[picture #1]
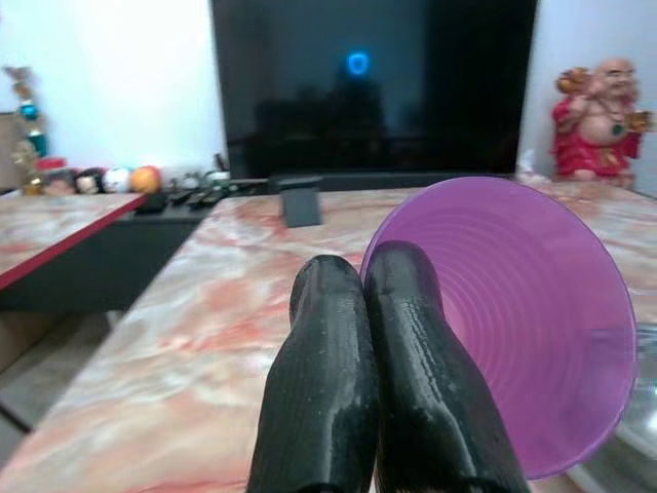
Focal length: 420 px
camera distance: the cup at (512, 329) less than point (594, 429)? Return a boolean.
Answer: False
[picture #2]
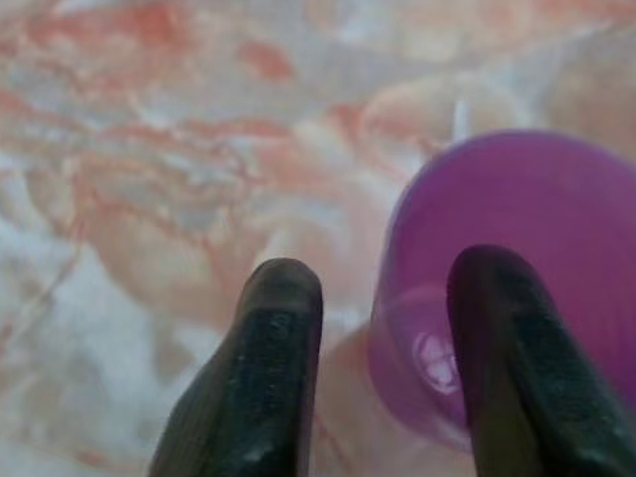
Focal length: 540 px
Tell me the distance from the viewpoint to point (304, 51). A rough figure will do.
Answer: 244 millimeters.
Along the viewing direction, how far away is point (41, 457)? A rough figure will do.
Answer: 157 millimeters.
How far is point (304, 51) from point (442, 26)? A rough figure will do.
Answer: 73 millimeters.
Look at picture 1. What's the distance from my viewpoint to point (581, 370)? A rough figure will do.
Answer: 117 millimeters.
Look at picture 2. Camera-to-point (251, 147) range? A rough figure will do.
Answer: 216 millimeters.
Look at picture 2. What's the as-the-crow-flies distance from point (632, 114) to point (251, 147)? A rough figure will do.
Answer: 182 millimeters.
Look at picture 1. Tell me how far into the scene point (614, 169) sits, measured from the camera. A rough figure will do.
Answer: 1422 millimeters.
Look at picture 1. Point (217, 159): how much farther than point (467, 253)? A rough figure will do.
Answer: 1471 millimeters.
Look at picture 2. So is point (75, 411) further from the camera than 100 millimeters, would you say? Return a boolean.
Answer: True
